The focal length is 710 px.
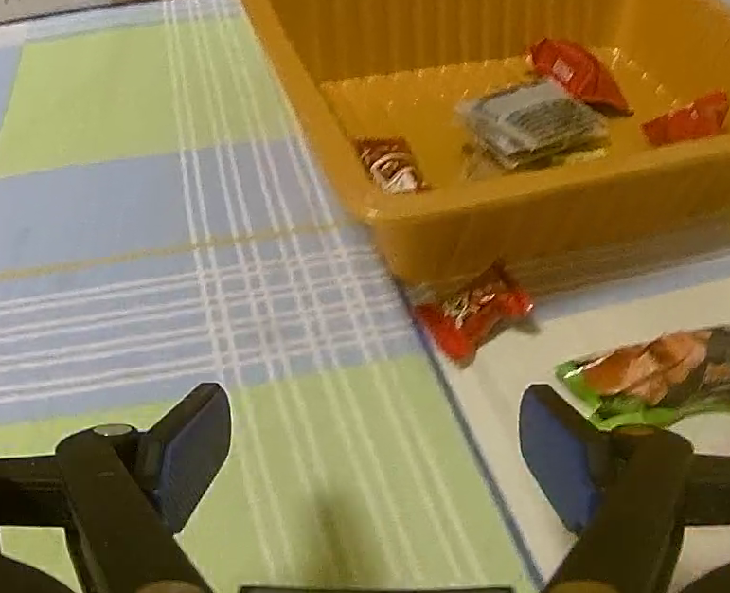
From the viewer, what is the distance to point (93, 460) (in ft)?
0.299

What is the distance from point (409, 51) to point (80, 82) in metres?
0.193

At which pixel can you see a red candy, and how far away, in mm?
(474, 308), 256 mm

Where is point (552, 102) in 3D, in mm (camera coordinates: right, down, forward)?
(92, -94, 329)

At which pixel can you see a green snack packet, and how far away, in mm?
(714, 371), 229 mm

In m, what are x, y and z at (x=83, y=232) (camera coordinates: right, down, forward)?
(-0.124, -0.026, 0.295)

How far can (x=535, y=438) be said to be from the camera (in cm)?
12.6

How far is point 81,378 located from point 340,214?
134 millimetres

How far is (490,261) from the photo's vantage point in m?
0.283

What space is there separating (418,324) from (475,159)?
0.095 metres

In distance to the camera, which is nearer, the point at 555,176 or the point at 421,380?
the point at 555,176

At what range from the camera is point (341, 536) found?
0.212m

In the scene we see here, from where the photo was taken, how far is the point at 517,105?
32.1 cm

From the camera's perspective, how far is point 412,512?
0.218m

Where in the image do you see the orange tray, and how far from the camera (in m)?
(596, 233), 0.289 m

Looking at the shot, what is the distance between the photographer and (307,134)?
24.4 centimetres

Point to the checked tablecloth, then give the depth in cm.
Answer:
[18,233], 29.1 cm

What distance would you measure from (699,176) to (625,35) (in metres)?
0.190

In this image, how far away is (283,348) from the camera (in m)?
0.261

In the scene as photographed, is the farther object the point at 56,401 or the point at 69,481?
the point at 56,401

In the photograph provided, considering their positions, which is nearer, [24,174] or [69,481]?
[69,481]
